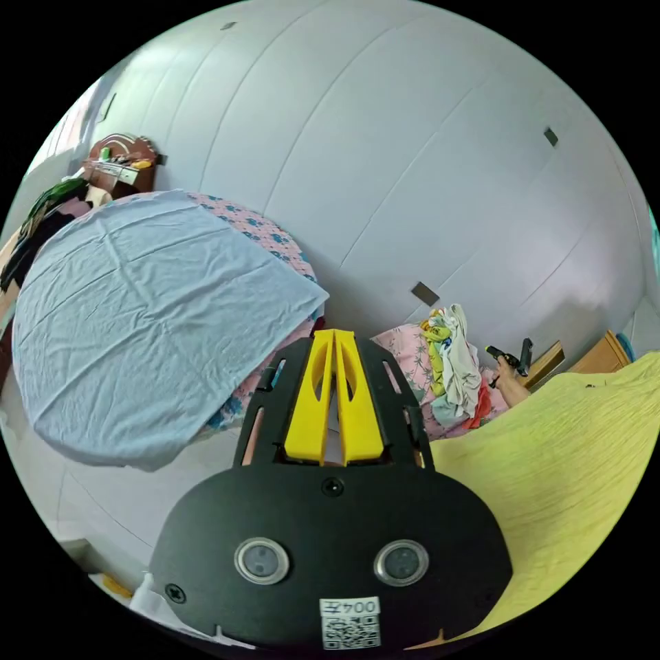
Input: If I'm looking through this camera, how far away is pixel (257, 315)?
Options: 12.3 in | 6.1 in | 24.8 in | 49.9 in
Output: 24.8 in
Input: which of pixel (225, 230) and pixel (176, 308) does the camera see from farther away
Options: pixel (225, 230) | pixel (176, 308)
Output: pixel (225, 230)
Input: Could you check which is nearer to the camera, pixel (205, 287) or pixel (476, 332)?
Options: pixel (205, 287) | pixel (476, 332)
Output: pixel (205, 287)
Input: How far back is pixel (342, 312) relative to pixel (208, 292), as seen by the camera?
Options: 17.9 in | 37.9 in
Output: 37.9 in
